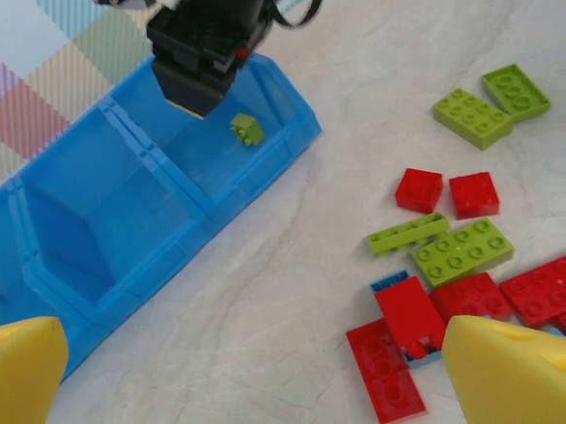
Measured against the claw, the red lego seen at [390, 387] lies right.
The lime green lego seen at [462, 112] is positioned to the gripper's right.
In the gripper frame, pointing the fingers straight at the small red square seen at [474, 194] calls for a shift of 18 cm right and 6 cm down.
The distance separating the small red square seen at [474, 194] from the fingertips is 28 cm.
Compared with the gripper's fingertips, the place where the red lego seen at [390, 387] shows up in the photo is lower.
